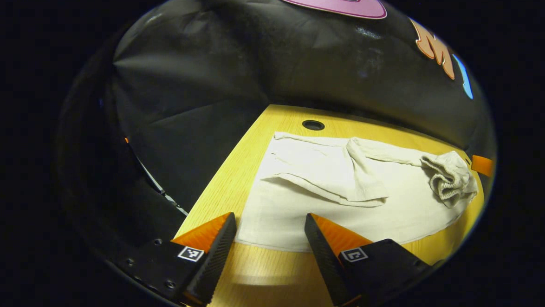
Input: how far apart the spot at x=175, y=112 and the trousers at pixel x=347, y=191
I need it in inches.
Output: Looks like 16.5 in.
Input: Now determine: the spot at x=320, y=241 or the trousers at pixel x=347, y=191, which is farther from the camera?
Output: It would be the trousers at pixel x=347, y=191.
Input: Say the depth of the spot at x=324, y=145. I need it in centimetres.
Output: Estimated at 25.2 cm.
